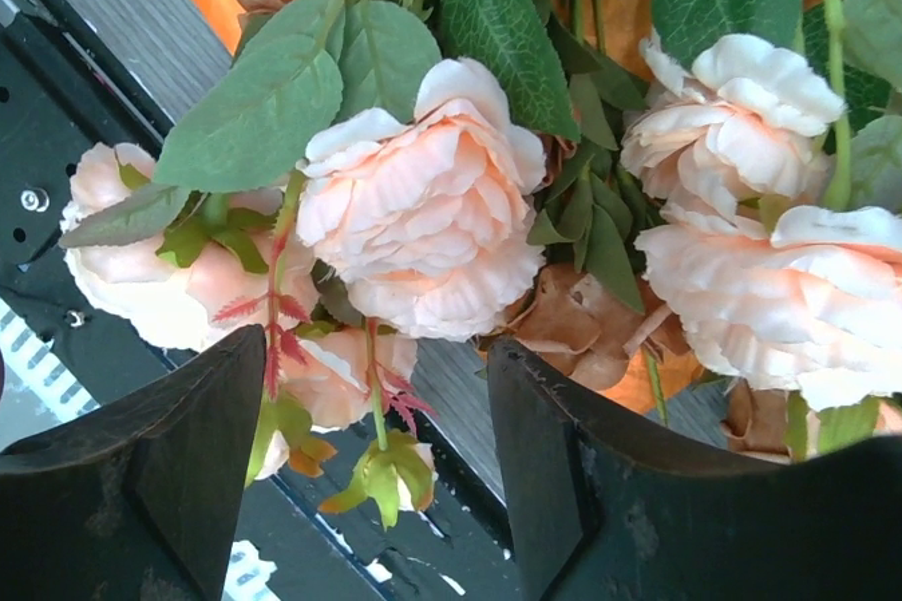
how far from the long green stem at (837, 196) are the gripper tips right now
(Unit: cm) Roughly is fine. Tell me briefly. About 12 centimeters straight-line.
Which way should I jog the tool to line it up with the veined leaf at (123, 225), left or right? Tell me briefly. Left, I think.
